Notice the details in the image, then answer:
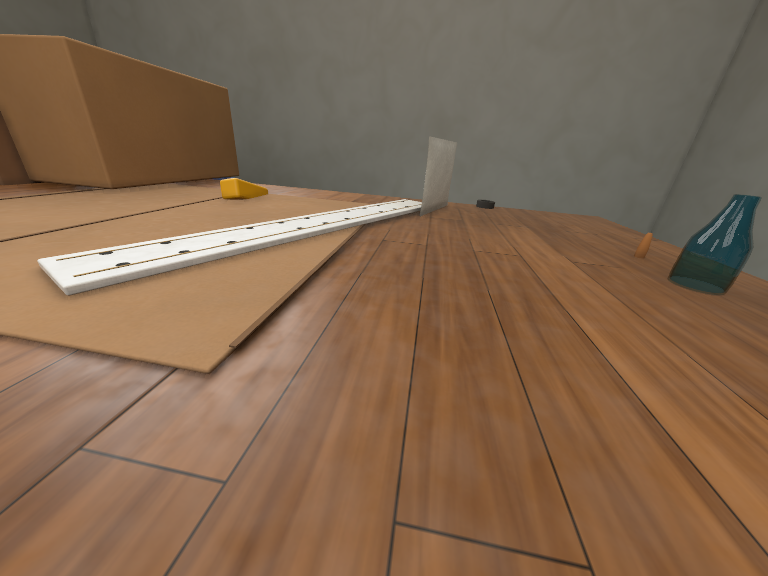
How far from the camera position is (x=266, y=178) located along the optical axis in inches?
147.02

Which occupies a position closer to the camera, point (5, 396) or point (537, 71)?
point (5, 396)

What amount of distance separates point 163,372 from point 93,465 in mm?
113

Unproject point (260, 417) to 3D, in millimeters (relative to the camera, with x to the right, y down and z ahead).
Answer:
(-126, 132, 296)

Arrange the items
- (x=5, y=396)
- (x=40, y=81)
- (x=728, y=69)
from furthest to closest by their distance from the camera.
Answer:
(x=728, y=69)
(x=40, y=81)
(x=5, y=396)

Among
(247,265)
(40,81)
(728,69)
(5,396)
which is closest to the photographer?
(5,396)

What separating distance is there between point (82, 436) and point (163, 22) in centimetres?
477.7

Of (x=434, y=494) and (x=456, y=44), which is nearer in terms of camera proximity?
(x=434, y=494)

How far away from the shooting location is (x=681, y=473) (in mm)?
272

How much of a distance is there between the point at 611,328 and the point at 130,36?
17.229 ft

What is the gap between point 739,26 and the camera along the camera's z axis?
2.493 metres

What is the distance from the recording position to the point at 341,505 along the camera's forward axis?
0.228 meters

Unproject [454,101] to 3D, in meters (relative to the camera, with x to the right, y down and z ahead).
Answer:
(0.745, -1.972, 3.056)

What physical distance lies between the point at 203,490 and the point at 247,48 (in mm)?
4274

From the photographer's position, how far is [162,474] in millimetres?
240

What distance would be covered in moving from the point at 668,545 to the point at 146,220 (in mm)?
1241

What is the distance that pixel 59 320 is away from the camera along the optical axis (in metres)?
0.406

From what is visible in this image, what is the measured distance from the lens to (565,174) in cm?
316.1

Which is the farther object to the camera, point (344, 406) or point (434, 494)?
point (344, 406)

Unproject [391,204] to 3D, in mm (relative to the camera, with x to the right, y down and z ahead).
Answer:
(36, -399, 1381)

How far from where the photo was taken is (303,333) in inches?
17.02

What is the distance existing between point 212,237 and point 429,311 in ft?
1.922

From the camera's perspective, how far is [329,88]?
3199mm
